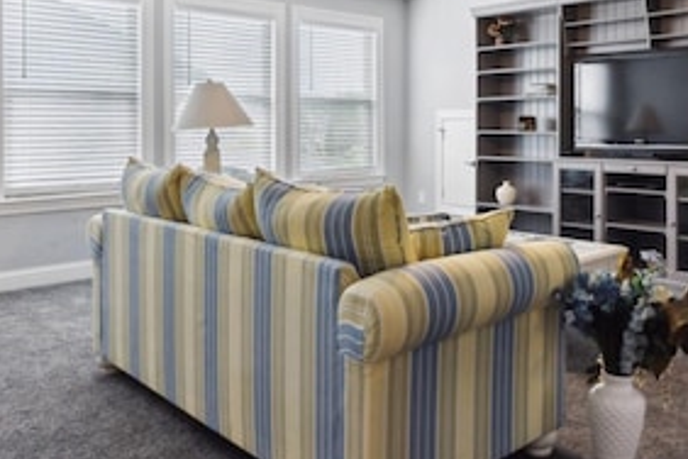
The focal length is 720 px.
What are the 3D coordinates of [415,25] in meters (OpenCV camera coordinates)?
(0.73, -2.04, 6.94)

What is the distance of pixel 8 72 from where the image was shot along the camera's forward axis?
5019 mm

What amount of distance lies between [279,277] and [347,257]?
0.26m

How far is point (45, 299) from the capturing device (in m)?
4.91

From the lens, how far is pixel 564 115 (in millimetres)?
5355

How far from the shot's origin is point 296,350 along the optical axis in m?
2.14

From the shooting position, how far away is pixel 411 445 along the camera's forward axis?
6.54 ft

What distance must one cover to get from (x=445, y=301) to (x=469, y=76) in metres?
4.95

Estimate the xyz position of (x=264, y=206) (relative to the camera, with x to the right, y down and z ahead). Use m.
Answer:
(-0.23, -0.08, 2.31)

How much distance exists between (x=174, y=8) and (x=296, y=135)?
1.49 meters

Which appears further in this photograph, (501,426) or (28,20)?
(28,20)

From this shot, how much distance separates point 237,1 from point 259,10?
0.73 feet

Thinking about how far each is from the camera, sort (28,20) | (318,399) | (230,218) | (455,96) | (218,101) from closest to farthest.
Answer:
(318,399) < (230,218) < (218,101) < (28,20) < (455,96)

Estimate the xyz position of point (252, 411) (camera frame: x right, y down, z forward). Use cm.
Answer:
(-26, 54, 239)

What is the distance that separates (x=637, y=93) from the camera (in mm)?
4780

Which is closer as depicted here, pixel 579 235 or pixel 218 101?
pixel 218 101

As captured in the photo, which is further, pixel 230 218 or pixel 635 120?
pixel 635 120

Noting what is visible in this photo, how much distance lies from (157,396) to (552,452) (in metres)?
1.60

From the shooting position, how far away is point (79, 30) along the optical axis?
5.25m

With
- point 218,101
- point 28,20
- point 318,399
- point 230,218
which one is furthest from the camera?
point 28,20

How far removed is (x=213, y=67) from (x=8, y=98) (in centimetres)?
147

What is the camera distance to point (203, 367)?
2656 mm

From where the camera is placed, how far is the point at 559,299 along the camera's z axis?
224 cm
